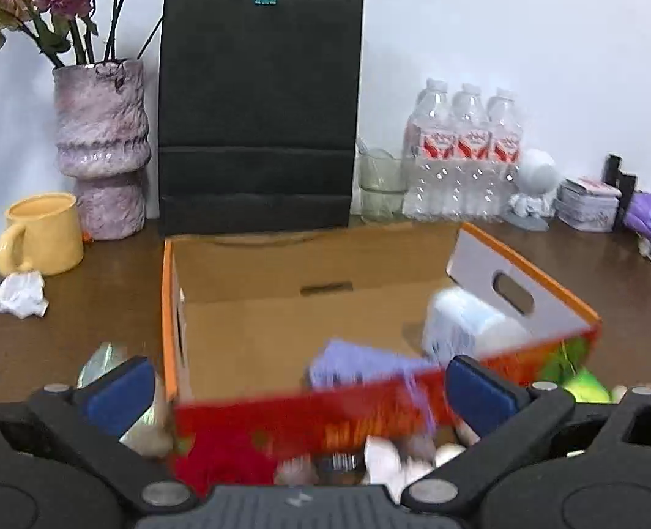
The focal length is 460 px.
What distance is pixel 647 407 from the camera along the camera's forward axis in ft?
0.251

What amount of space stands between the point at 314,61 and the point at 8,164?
1.688ft

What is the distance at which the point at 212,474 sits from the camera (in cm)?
23.2

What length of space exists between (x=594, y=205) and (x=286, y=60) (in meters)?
0.603

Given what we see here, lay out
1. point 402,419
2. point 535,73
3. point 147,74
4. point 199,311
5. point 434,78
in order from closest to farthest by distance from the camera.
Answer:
point 402,419 → point 199,311 → point 147,74 → point 434,78 → point 535,73

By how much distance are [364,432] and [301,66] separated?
0.432 metres

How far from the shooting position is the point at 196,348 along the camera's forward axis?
0.386 meters

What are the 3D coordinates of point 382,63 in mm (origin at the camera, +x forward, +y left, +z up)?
(649, -90, 306)

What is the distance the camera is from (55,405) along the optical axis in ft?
0.262

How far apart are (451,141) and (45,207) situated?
0.585 metres

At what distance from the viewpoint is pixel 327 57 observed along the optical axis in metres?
0.525

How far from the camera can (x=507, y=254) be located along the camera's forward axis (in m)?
0.445

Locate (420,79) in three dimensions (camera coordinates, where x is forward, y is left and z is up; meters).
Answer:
(0.668, -0.152, 0.290)

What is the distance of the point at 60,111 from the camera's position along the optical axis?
0.489 m

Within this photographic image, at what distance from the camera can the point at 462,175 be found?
70.1cm

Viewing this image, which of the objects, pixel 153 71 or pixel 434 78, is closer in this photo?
pixel 153 71

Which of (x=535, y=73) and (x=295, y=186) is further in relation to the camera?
(x=535, y=73)

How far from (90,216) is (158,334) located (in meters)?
0.261

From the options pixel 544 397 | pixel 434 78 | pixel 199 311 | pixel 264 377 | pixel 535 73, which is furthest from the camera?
pixel 535 73

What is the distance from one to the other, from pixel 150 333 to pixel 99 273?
0.494 ft

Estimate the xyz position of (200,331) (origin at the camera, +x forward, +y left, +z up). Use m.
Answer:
(0.411, 0.115, -0.062)

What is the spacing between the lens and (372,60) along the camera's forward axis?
64.4cm

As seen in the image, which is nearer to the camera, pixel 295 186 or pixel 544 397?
pixel 544 397
